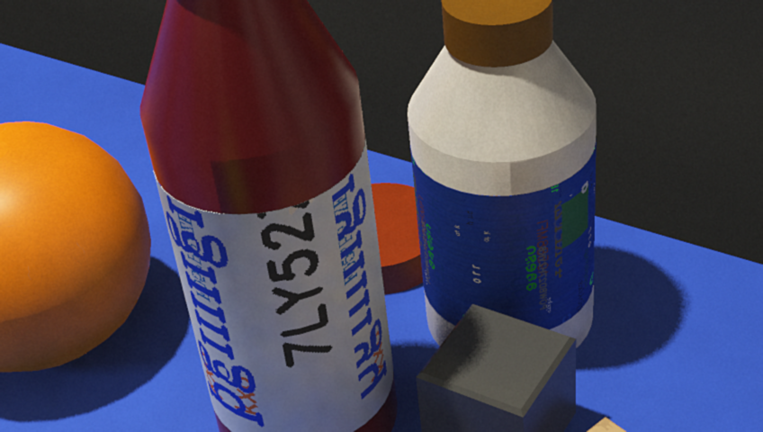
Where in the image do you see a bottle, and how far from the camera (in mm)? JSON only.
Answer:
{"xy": [505, 171], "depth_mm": 350}

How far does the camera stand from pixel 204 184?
306 millimetres

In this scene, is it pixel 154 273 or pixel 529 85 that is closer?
pixel 529 85

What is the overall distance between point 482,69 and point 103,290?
0.134 meters

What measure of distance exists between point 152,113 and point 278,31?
0.039m

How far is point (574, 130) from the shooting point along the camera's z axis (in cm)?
35.3

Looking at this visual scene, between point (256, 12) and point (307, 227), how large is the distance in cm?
5.6

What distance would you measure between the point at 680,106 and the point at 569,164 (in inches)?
9.74

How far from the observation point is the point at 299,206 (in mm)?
311

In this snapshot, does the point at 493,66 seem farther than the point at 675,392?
No

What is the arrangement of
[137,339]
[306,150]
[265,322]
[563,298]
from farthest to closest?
[137,339]
[563,298]
[265,322]
[306,150]

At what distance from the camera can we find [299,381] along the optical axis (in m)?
0.346

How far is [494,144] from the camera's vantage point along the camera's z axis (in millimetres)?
348

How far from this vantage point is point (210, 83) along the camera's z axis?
0.969 feet

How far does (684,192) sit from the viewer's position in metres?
0.614

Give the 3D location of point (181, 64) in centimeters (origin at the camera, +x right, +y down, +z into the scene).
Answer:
(-4.6, -3.5, 29.8)

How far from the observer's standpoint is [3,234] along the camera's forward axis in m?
0.371

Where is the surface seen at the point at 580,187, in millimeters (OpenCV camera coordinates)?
(57, -8, 366)
